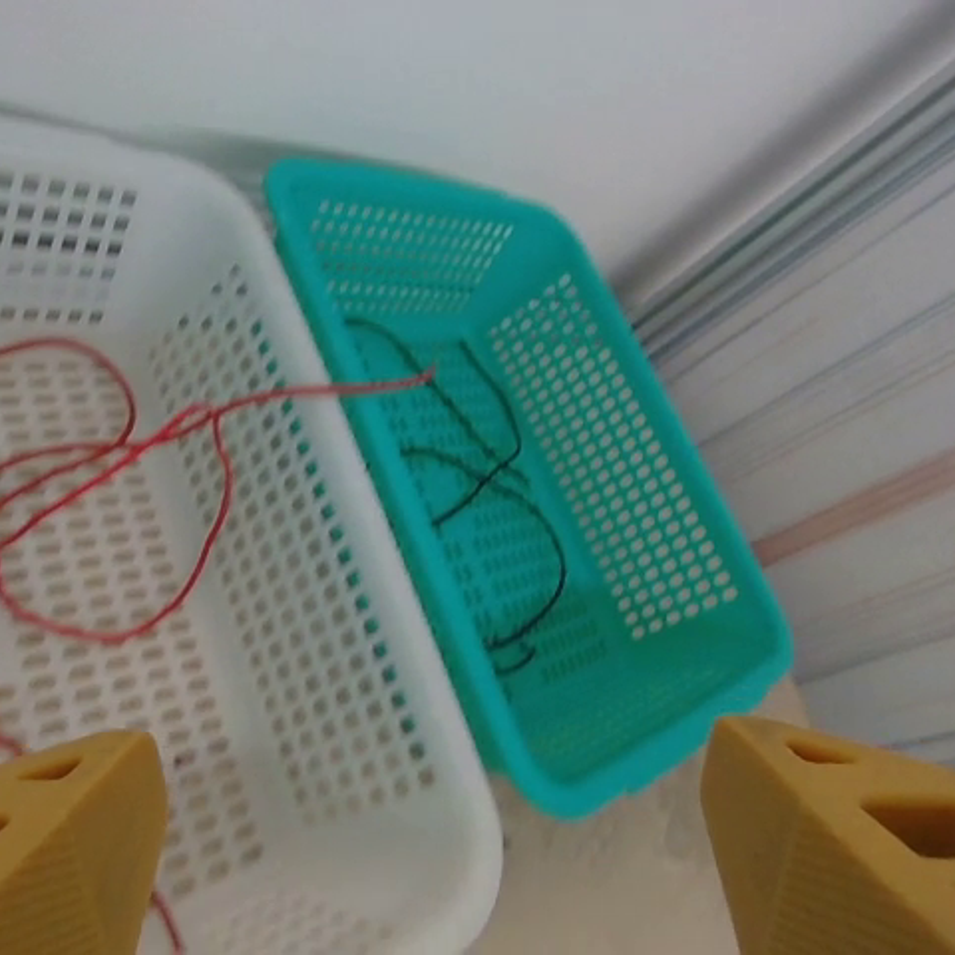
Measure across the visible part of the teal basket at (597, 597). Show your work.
True size ≈ 35.8 cm
Edge pixels: (428, 177), (665, 768)
Size in the image = √((665 − 428)² + (768 − 177)²) = 637 px
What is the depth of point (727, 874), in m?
0.09
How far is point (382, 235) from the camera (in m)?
0.49
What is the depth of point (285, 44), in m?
0.41
